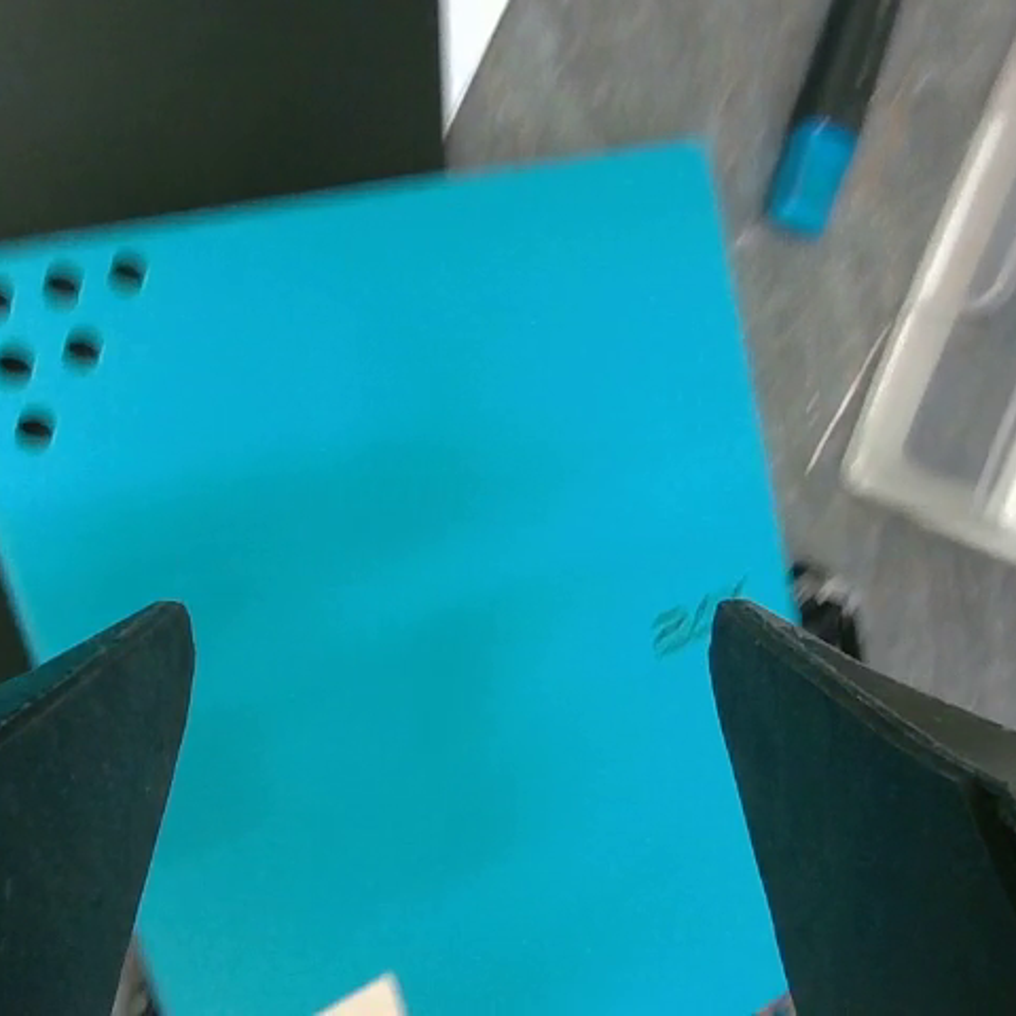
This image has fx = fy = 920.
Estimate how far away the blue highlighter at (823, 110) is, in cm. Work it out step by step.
Physical size ≈ 2.4 cm
Edge pixels: (796, 102), (862, 123)
Size in the image = √((862 − 796)² + (123 − 102)²) = 69 px
Distance = focal length × physical size ÷ size in the image = 920 × 2.4 ÷ 69 = 32.0 cm
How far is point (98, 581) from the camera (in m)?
0.219
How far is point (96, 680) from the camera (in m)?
0.108
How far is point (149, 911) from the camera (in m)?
0.231
